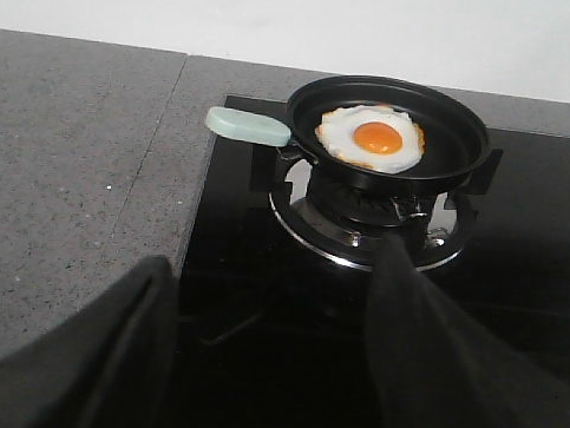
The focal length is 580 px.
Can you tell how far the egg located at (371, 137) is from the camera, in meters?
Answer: 0.462 meters
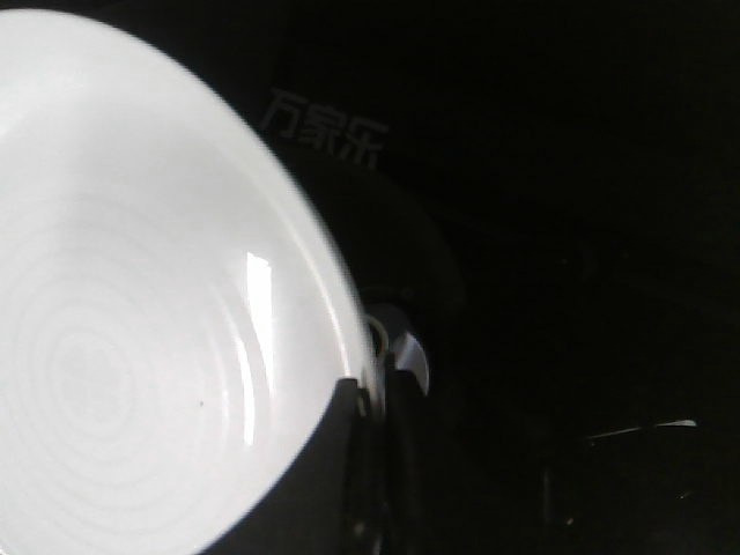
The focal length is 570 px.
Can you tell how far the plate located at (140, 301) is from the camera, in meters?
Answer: 0.138 meters
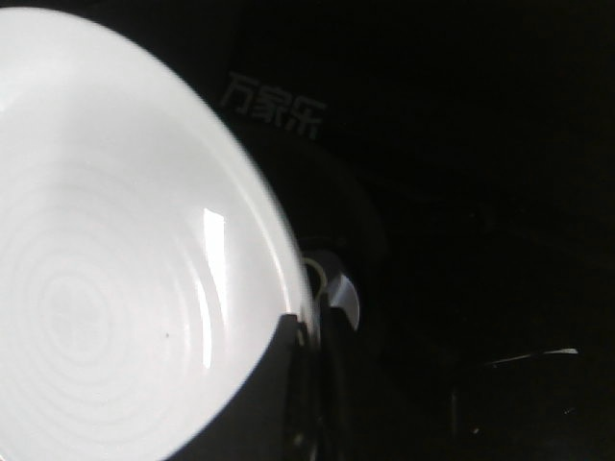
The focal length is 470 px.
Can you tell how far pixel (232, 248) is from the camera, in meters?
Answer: 0.128 meters
